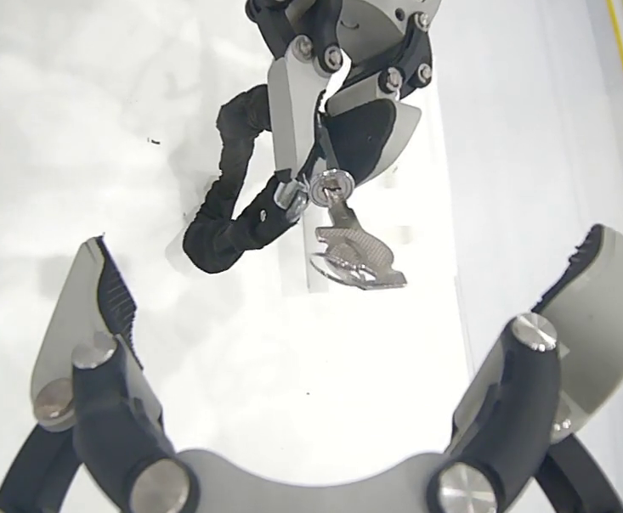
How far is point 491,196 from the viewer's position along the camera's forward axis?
1546mm

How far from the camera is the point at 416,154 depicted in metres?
0.526

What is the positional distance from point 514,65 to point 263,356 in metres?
1.800

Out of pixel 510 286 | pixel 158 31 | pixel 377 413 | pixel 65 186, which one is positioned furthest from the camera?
pixel 510 286

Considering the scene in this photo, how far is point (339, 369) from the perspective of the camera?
1.644ft

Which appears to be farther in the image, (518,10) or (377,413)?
(518,10)

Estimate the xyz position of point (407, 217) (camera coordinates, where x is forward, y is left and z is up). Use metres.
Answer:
(0.522, -0.120, 0.051)

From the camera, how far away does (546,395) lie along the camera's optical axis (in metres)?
0.073

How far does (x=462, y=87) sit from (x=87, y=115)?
1.466 m

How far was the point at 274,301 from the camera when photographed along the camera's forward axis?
0.463 metres

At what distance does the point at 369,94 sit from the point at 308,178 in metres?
0.046

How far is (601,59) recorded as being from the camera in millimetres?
2051

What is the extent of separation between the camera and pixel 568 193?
1805mm

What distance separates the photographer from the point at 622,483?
1.894 metres

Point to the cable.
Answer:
(229, 191)

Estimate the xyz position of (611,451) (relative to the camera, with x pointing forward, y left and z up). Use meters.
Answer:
(1.851, -1.392, -0.921)

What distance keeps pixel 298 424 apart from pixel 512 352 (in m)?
0.432

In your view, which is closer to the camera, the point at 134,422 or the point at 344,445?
the point at 134,422
